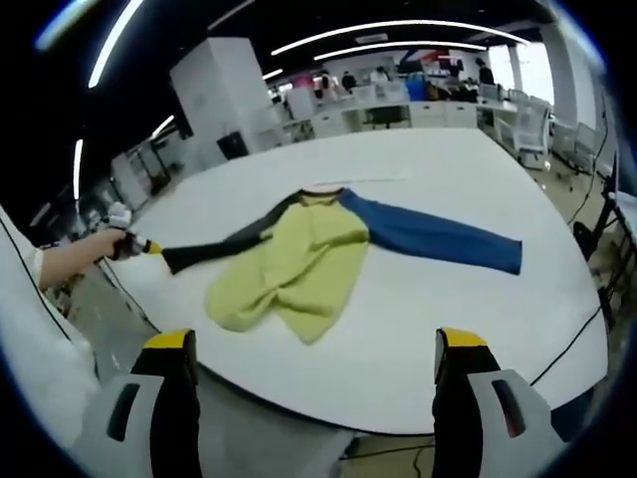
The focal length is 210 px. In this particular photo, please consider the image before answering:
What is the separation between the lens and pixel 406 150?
692 mm

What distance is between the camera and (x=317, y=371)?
0.238m

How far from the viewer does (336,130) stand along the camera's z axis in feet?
7.441

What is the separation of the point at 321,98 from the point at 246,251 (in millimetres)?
4658

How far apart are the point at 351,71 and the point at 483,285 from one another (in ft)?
21.881

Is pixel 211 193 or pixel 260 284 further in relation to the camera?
pixel 211 193

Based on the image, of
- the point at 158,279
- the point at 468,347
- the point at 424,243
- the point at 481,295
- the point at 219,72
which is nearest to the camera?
the point at 468,347

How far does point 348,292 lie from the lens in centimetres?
32.0

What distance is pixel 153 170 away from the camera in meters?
4.478

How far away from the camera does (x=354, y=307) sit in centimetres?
30.0

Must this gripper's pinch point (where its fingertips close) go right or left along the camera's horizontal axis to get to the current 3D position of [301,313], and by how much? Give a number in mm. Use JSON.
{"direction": "left", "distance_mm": 33}

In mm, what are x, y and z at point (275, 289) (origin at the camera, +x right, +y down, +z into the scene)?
(-66, 82, 339)

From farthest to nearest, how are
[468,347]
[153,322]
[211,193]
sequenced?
[211,193]
[153,322]
[468,347]

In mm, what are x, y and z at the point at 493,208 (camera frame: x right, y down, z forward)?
(404, -70, 347)

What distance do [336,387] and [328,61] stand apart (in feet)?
22.613

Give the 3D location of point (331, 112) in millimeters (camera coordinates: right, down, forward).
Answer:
(199, -1486, 2133)

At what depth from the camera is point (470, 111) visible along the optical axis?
149.6 centimetres

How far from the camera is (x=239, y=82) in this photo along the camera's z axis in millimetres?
2334

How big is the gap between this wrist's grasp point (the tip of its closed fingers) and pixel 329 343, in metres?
0.165

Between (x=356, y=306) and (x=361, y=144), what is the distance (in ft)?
2.563

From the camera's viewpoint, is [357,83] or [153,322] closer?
[153,322]

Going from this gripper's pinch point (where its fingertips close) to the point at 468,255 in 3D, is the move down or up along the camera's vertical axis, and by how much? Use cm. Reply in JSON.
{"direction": "up", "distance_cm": 2.8}

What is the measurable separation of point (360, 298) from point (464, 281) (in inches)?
6.69

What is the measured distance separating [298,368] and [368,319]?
0.121 meters

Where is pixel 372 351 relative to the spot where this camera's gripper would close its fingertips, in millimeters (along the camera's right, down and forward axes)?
(64, 89, 112)

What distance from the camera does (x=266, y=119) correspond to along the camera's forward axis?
2.501 metres

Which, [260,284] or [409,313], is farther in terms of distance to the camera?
[260,284]
